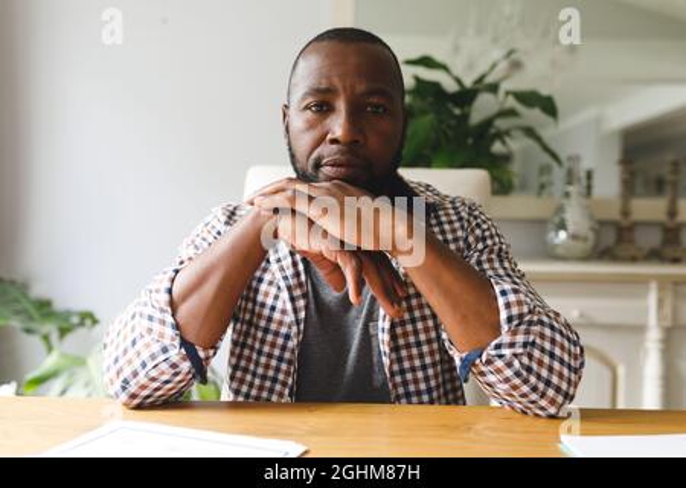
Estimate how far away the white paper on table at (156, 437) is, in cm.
69.0
